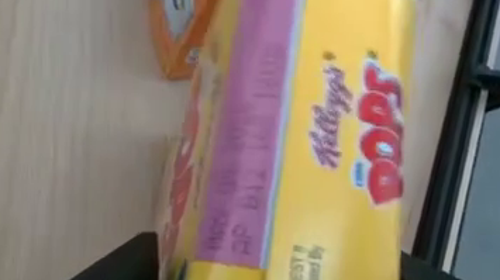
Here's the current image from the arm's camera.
[request] Euclidean distance, fingertips → the yellow cereal box seen at (280,249)? In centimeters, please. Reply in plain English.
[reply] The Euclidean distance from the gripper fingertips to the yellow cereal box seen at (280,249) is 3.3 cm.
